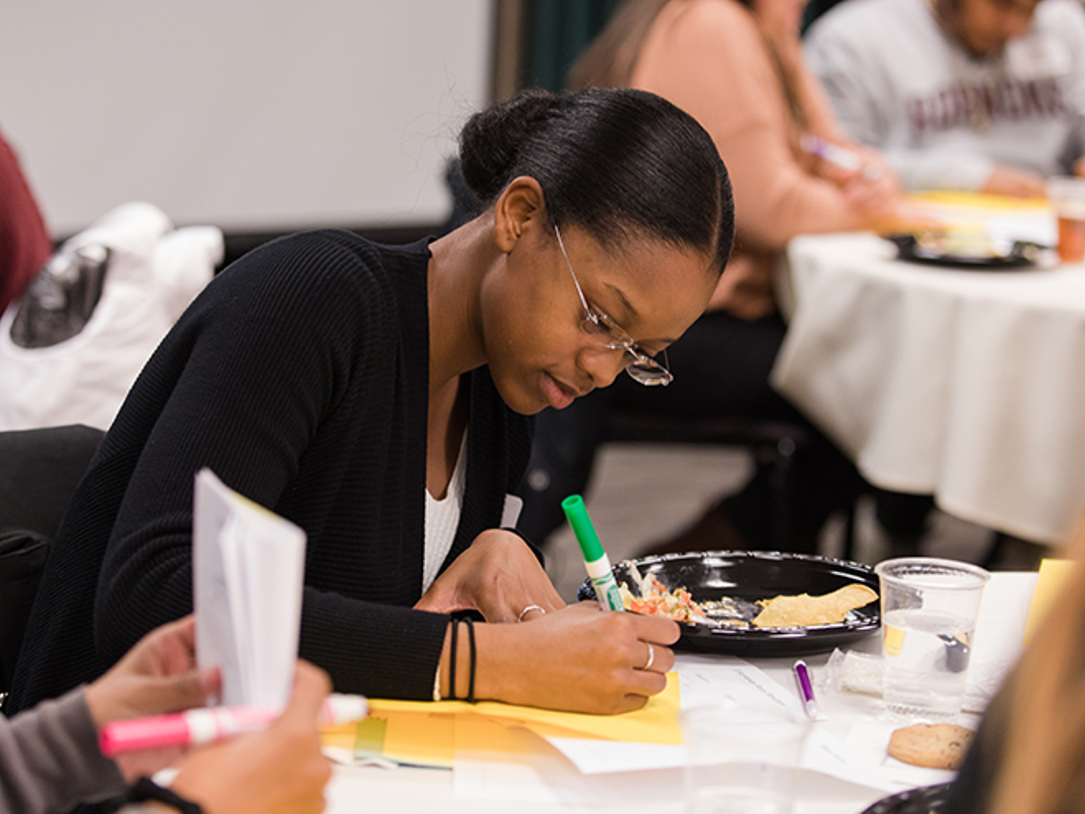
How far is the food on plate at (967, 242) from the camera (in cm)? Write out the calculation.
Edges: (915, 244), (1009, 244)
Real size ≈ 10.4 cm
Size in the image = 1009 − 915 = 94 px
Focal length ≈ 3820 px
Distance = focal length × real size ÷ size in the image = 3820 × 10.4 ÷ 94 = 422.6 cm
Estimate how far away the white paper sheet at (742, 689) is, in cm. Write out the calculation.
Edges: (560, 752), (880, 767)
Real size ≈ 22.0 cm
Size in the image = √((880 − 560)² + (767 − 752)²) = 320 px
Distance = focal length × real size ÷ size in the image = 3820 × 22.0 ÷ 320 = 262.6 cm
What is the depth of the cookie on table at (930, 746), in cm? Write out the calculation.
Edges: (889, 740), (968, 748)
Real size ≈ 5.5 cm
Size in the image = √((968 − 889)² + (748 − 740)²) = 79 px
Distance = focal length × real size ÷ size in the image = 3820 × 5.5 ÷ 79 = 265.9 cm
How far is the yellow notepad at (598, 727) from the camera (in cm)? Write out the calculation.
Edges: (370, 710), (679, 680)
Real size ≈ 21.6 cm
Size in the image = √((679 − 370)² + (710 − 680)²) = 310 px
Distance = focal length × real size ÷ size in the image = 3820 × 21.6 ÷ 310 = 266.2 cm
